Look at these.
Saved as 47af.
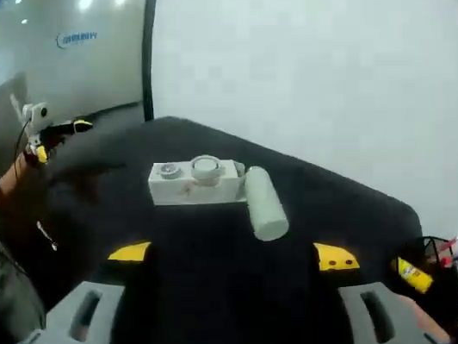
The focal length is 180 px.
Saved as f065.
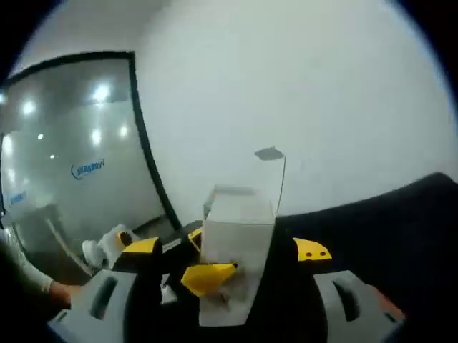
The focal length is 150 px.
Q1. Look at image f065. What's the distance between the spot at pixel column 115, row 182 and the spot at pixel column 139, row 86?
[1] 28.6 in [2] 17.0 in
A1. 1

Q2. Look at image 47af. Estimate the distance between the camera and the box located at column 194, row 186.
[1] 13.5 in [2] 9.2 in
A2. 1

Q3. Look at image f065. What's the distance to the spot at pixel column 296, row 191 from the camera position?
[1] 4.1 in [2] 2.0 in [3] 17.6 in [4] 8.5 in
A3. 3

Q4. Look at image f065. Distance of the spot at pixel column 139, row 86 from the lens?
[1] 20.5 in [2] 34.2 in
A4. 2

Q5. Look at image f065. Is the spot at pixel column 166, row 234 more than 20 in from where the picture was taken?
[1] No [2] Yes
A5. 2

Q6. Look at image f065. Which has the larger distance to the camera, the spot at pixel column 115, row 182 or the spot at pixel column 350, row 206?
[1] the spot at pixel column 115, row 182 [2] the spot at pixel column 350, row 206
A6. 1

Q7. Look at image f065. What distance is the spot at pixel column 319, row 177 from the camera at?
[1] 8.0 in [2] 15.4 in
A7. 2

